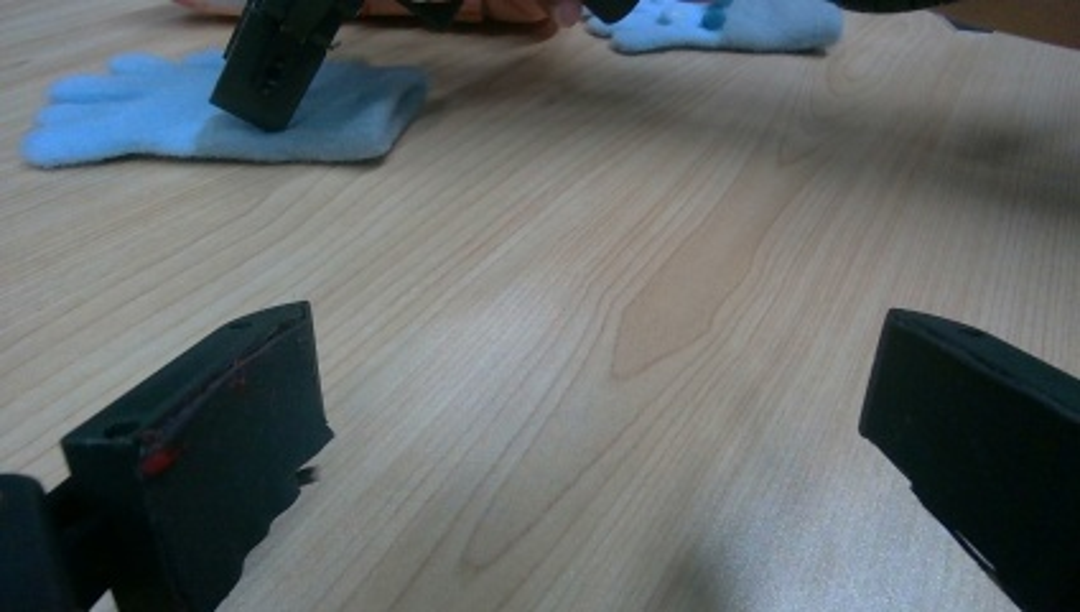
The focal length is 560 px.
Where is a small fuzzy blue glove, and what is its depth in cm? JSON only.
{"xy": [762, 26], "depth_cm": 28.1}
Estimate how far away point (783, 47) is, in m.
0.286
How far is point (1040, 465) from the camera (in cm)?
6.2
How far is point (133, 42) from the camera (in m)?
0.253
